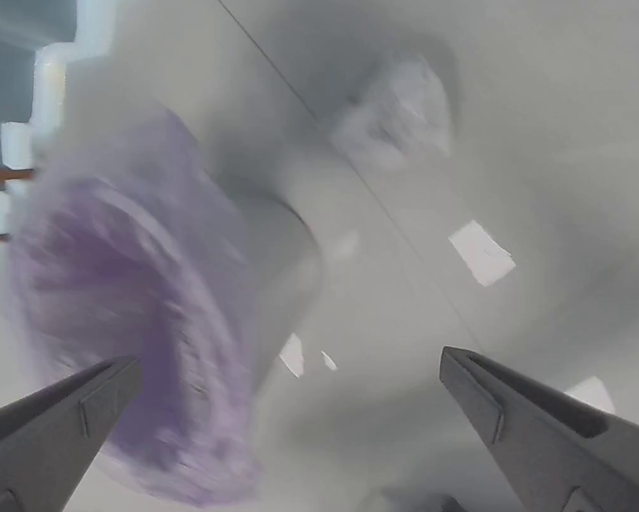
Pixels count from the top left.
Between the spot at x=496, y=239 and the spot at x=88, y=345, the one that comes first in depth is the spot at x=88, y=345.
Depth-wise, of the spot at x=60, y=360 and the spot at x=425, y=442, the nearer is the spot at x=60, y=360.
The distance from the camera to the spot at x=418, y=161 exceeds that to the spot at x=60, y=246 by 0.123 m.
The camera is separated from the spot at x=506, y=351 by 0.355 m.
The spot at x=425, y=442 and the spot at x=88, y=345 sit about 0.421 m from each other.
A string stretched from the spot at x=60, y=360 to the spot at x=506, y=351 would measure 0.452 m.
Measured in 3D, the distance from the spot at x=496, y=239 to the spot at x=60, y=246 is 0.407 m.
